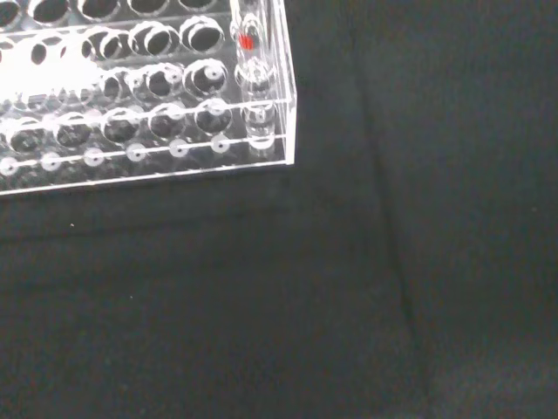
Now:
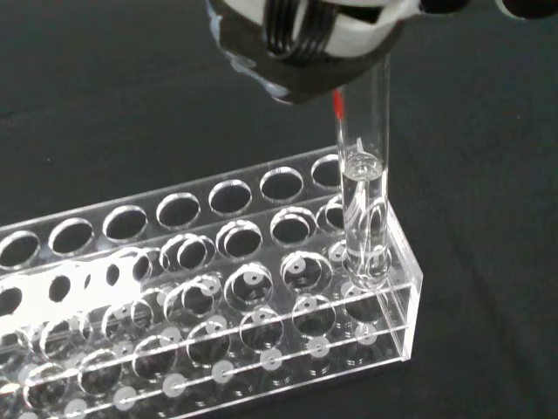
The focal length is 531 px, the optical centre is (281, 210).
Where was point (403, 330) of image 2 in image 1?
[285, 138]
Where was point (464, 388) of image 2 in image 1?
[328, 189]
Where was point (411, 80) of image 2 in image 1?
out of view
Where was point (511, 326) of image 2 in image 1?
[379, 148]
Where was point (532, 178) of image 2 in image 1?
[440, 21]
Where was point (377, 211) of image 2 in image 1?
[268, 32]
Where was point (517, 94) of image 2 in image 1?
out of view
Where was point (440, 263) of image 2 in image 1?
[339, 87]
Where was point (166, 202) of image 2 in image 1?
out of view
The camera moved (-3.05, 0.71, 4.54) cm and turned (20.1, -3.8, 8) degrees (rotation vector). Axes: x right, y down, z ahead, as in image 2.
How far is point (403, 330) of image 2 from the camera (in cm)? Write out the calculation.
Same point in image 1: (285, 138)
Lens distortion: small
Corrected for the turn = (285, 138) rotated by (-20.1, 3.8, -8) degrees = (324, 324)
Disparity in x = 324 - 403 = -79 px
Pixels from centre = 324 - 281 = 43 px
Depth = (focal length · move right - pixels from centre · move ahead) / disparity = (531 · (-3.05) - 43 · 4.54) / (-79) = (-1619.55 - 195.22) / (-79) = -1814.77 / (-79) = 23.0 cm
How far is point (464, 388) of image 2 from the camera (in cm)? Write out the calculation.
Same point in image 1: (328, 189)
Lens distortion: small
Corrected for the turn = (328, 189) rotated by (-20.1, 3.8, -8) degrees = (377, 371)
Disparity in x = 377 - 464 = -87 px
Pixels from centre = 377 - 281 = 96 px
Depth = (focal length · move right - pixels from centre · move ahead) / disparity = (531 · (-3.05) - 96 · 4.54) / (-87) = (-1619.55 - 435.84) / (-87) = -2055.39 / (-87) = 23.6 cm
